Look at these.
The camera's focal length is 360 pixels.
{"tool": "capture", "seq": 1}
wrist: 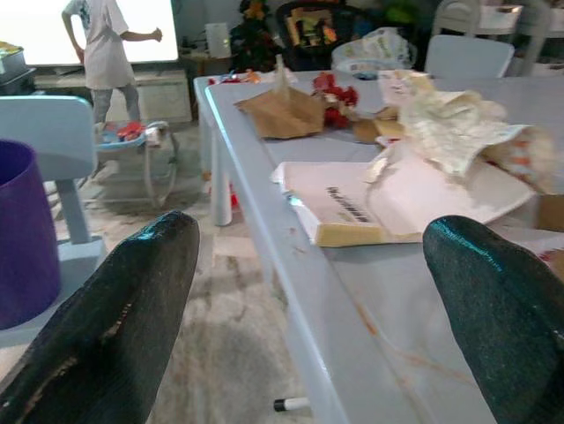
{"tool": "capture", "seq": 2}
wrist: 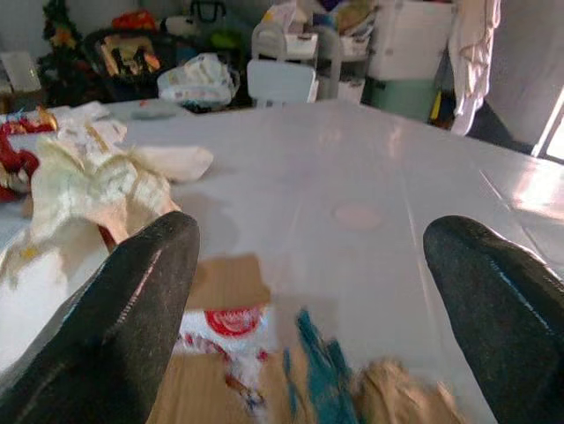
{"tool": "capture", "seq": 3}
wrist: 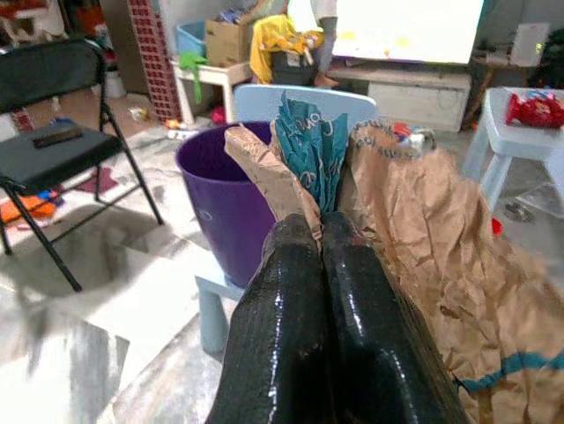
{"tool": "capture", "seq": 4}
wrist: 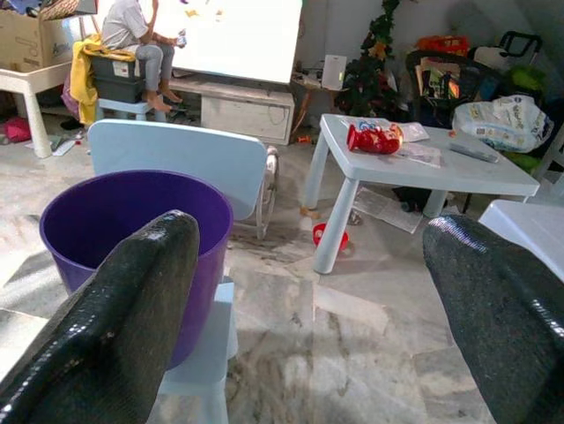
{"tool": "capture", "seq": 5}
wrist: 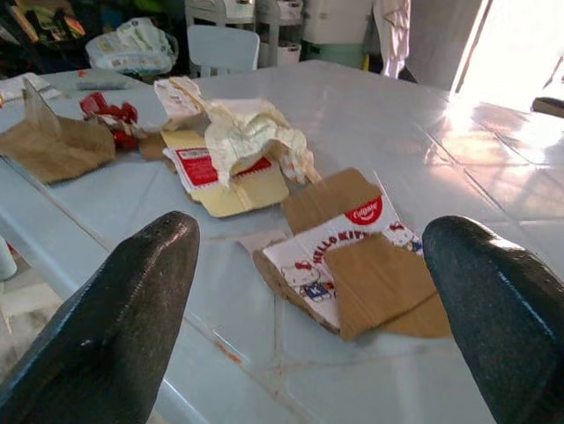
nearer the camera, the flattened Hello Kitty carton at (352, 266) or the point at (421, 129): the flattened Hello Kitty carton at (352, 266)
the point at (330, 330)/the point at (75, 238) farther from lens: the point at (75, 238)
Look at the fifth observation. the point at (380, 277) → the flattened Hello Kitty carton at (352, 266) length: 0.8 inches
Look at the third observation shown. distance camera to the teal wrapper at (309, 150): 4.5 inches
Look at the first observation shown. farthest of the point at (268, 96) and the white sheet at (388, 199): the point at (268, 96)
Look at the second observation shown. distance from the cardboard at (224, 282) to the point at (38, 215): 5.9 inches
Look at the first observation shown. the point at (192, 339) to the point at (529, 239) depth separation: 30.3 inches
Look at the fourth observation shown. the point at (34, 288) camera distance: 44.3 inches
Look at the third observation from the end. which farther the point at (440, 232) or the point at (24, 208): the point at (24, 208)
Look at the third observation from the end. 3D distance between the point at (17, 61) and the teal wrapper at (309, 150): 44.2 inches
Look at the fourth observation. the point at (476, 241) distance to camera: 3.1 inches
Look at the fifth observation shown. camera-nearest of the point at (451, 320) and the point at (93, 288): the point at (93, 288)
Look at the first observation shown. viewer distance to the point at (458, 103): 13.3 inches
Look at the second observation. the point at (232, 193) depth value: 14.9 inches
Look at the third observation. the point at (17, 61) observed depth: 36.4 inches
